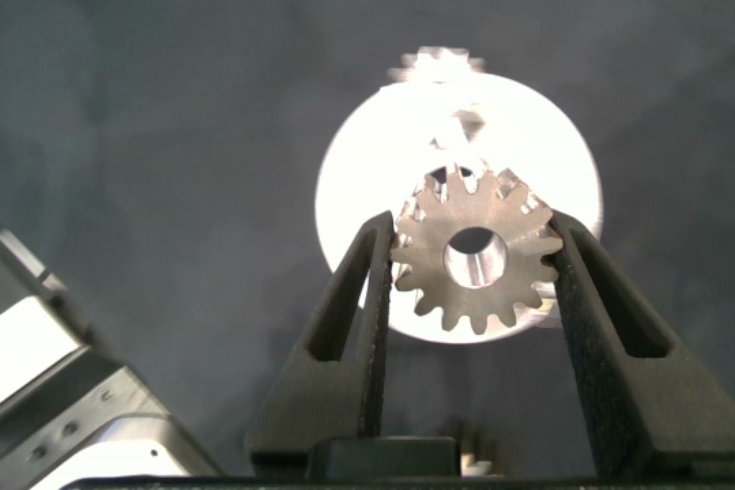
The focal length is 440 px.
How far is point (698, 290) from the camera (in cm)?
21.6
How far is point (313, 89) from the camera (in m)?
0.223
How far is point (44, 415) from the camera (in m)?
0.344
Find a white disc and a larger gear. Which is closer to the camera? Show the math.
White disc: pixel (381, 157), depth: about 21.8 cm
Larger gear: pixel (474, 281), depth: about 11.3 cm
Compare the depths: 11.3 < 21.8
Closer to the camera: larger gear
